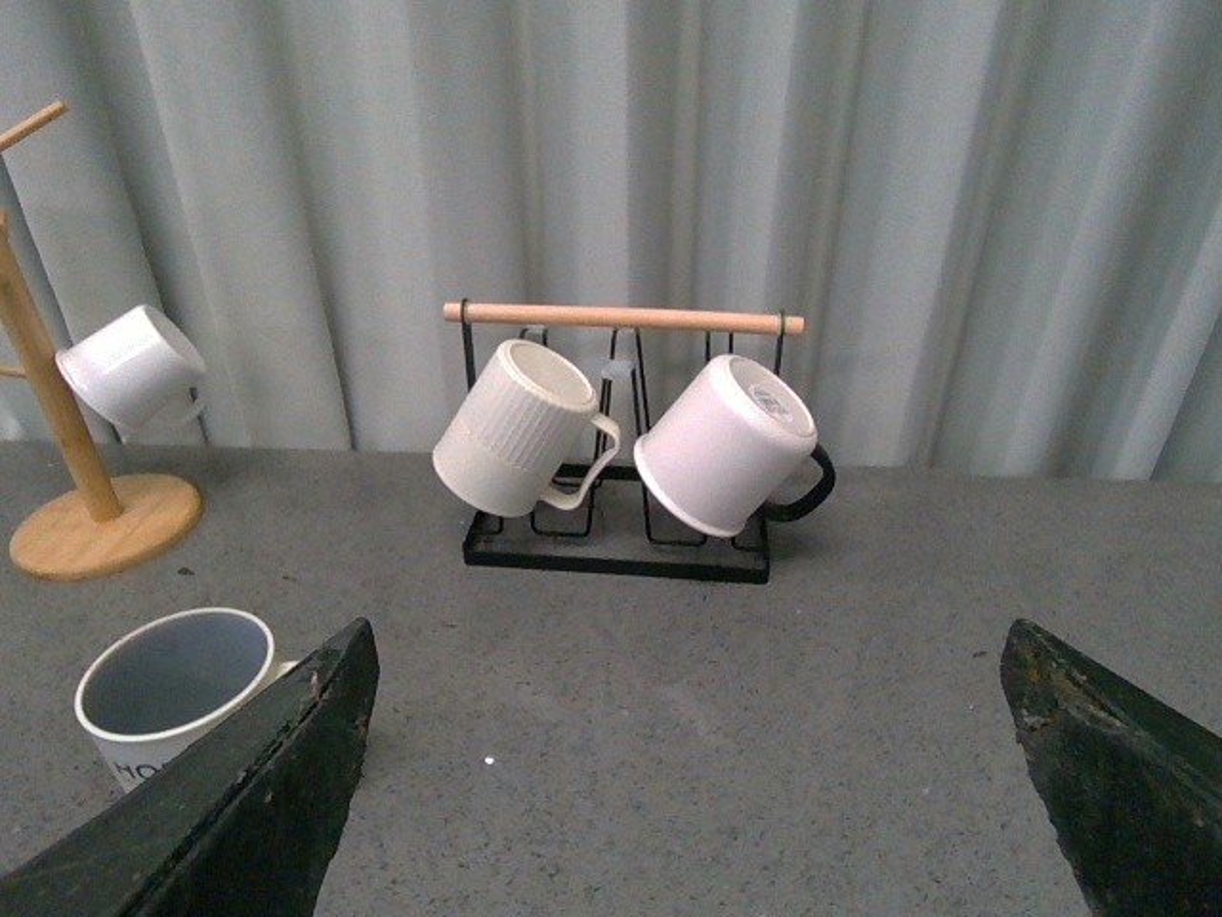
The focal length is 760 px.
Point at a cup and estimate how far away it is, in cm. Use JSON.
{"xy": [524, 415], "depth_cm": 48.3}
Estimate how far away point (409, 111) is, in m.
0.559
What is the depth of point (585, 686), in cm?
46.6
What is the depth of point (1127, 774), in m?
0.077
